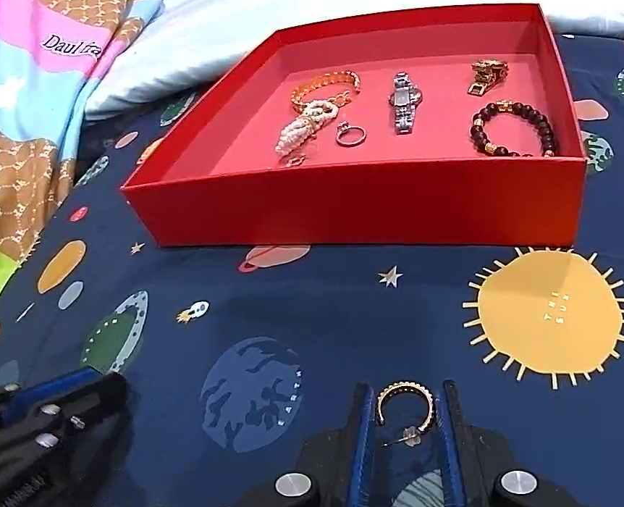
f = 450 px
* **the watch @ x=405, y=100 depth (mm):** 291
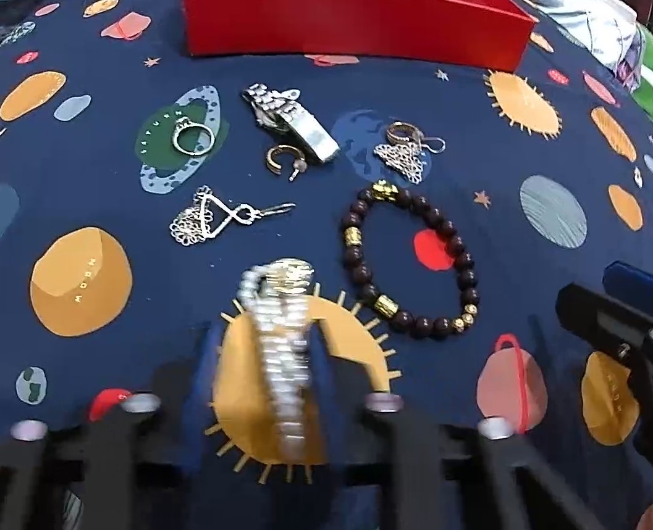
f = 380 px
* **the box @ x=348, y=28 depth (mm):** 201
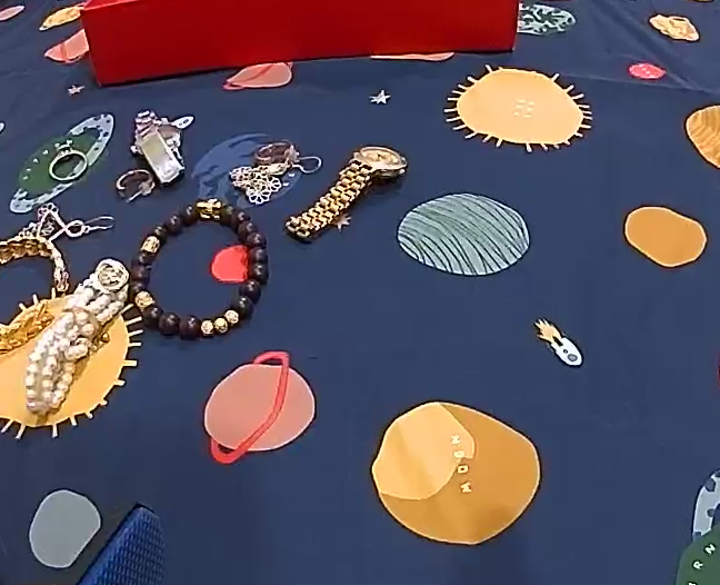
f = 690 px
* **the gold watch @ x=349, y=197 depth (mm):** 274
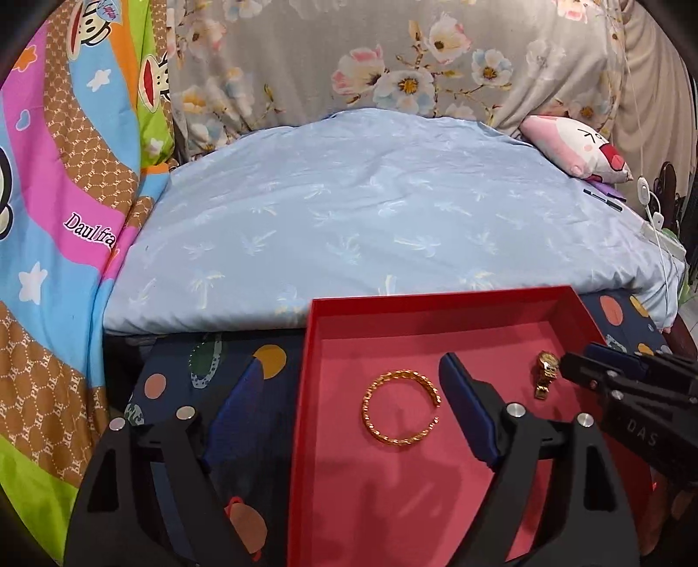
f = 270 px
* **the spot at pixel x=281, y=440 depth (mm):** 166
